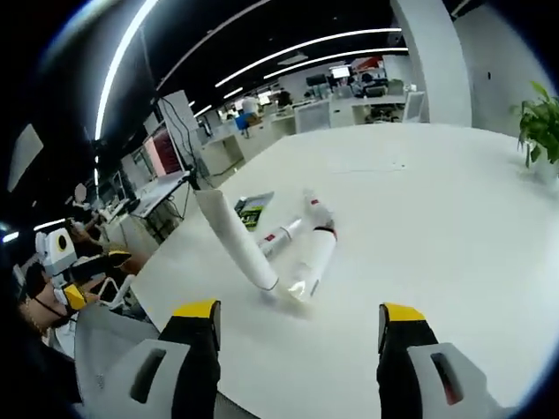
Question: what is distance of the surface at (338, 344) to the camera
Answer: 172 millimetres.

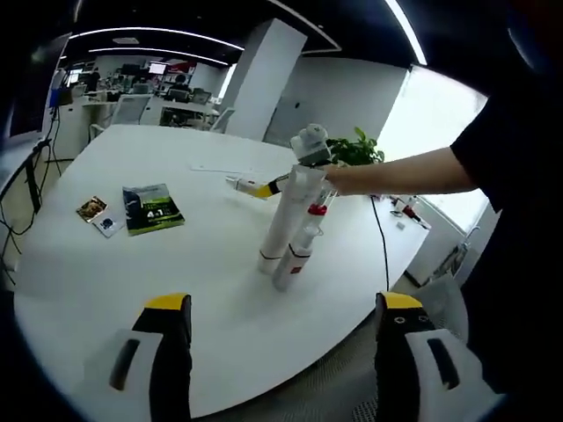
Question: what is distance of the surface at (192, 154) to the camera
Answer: 623 millimetres.

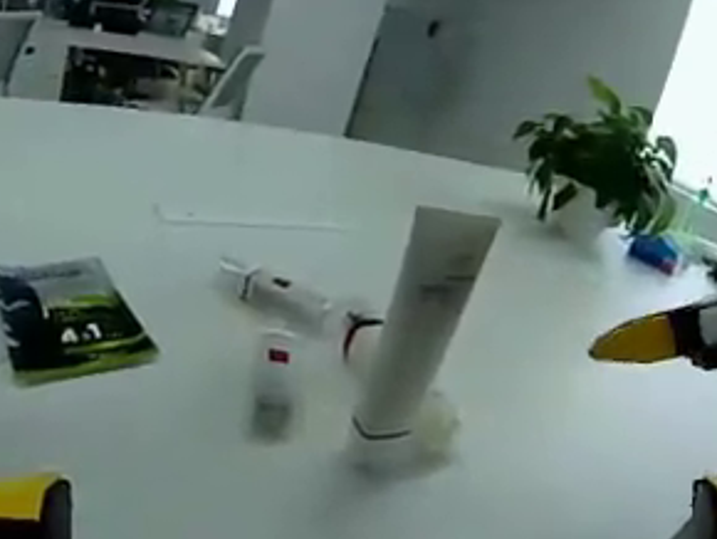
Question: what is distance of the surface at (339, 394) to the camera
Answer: 415 millimetres.

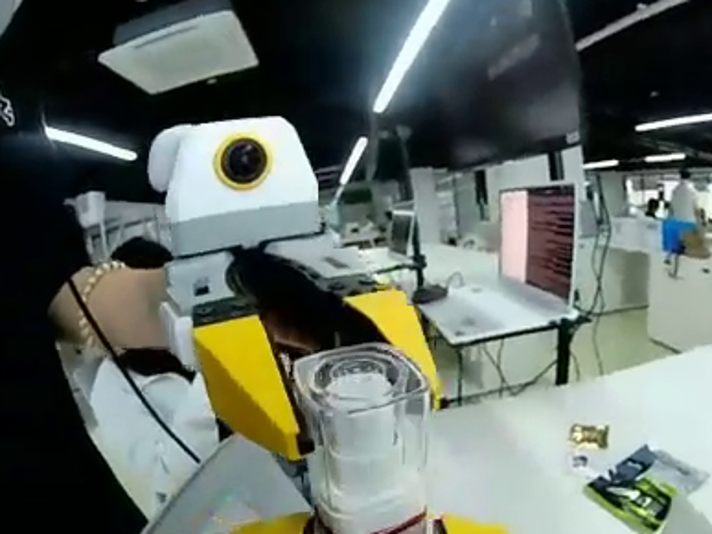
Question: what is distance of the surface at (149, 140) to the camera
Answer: 4572 millimetres.

